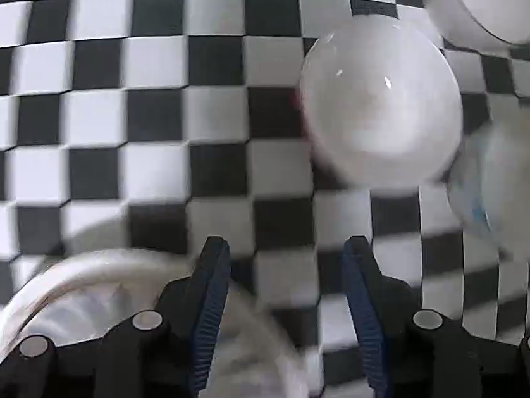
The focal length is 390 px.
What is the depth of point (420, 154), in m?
0.260
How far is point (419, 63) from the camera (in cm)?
26.7
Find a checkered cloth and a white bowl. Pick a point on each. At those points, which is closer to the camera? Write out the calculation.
Checkered cloth: at (22, 99), depth ≈ 23.5 cm
White bowl: at (377, 90), depth ≈ 27.6 cm
Compare the depths: 23.5 < 27.6
Closer to the camera: checkered cloth
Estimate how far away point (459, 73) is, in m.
0.324
